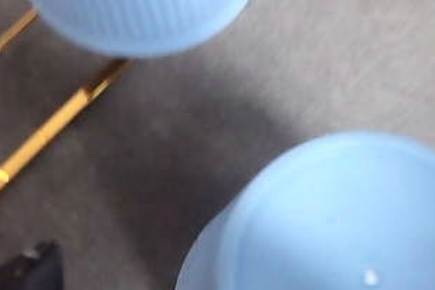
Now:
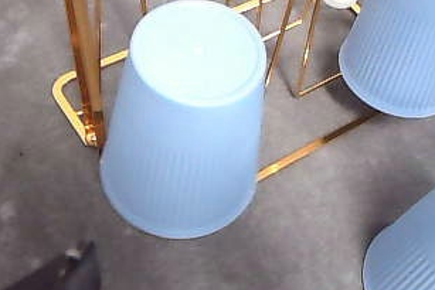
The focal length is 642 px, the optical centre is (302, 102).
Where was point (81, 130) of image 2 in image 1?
out of view
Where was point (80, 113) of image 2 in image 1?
out of view
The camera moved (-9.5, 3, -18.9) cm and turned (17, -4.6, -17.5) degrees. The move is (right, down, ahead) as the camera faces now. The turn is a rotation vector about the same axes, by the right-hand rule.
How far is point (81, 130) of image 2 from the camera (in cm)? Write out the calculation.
In image 1: out of view, so can't triangulate
Depth by eye ≈ 40.3 cm
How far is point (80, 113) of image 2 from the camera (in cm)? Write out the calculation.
In image 1: out of view, so can't triangulate
Depth by eye ≈ 41.0 cm
